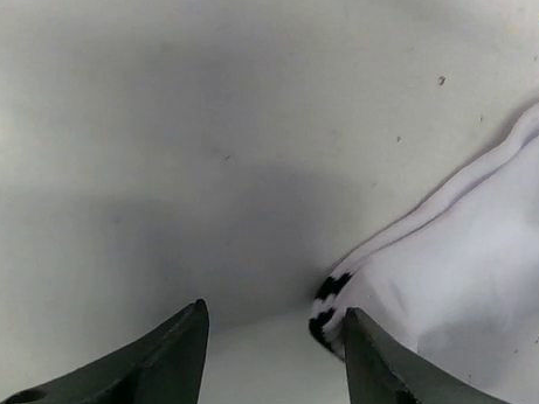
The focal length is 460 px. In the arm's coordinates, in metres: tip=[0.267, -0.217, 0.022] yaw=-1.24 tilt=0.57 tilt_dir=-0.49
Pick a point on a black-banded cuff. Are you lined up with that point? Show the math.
Black-banded cuff: pixel (326, 306)
Going straight down, the gripper lands at: (257, 291)
Error right in the image ≈ 0.024 m
Error up in the image ≈ -0.009 m
Image right, in the arm's axes = (cos(yaw), sin(yaw)) = (cos(-1.24), sin(-1.24)) = (0.325, -0.946)
Image up, in the arm's axes = (-sin(yaw), cos(yaw)) = (0.946, 0.325)
Move = error right · image right + error up · image up = 0.024 · (0.325, -0.946) + (-0.009) · (0.946, 0.325) = (-0.001, -0.026) m
Goal = tip + move = (0.267, -0.217) + (-0.001, -0.026) = (0.266, -0.243) m
Distance to move = √((-0.001)² + (-0.026)²) = 0.026 m
Lined up (within 0.02 m)? 0.026 ≥ 0.02, so no
